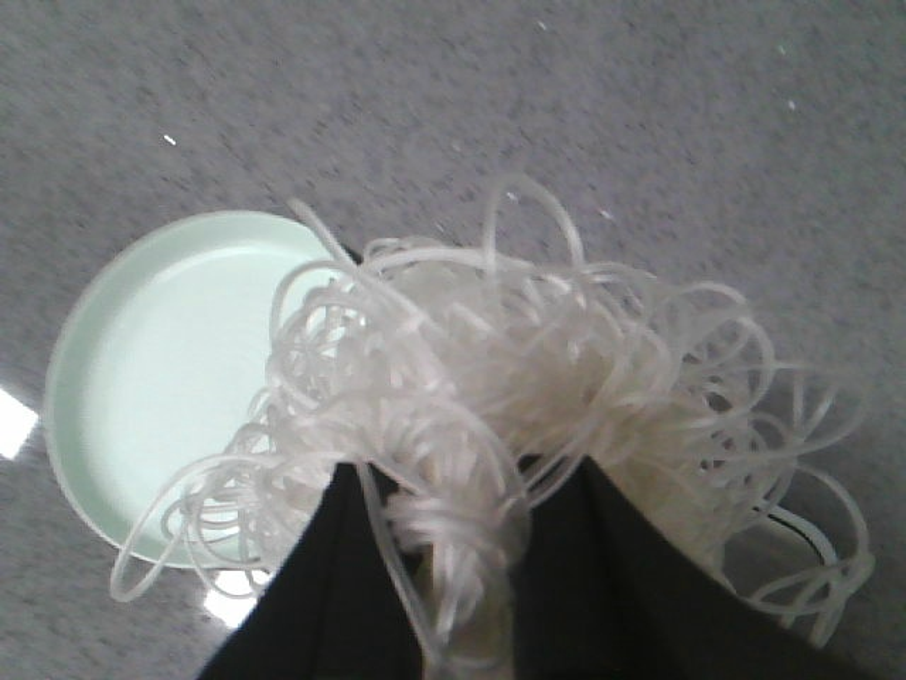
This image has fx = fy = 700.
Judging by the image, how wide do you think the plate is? The real-world width of the plate is close to 11.0 cm.
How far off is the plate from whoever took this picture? The camera sees the plate at a depth of 37.9 cm.
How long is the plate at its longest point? The longest measurement of the plate is around 17.3 cm.
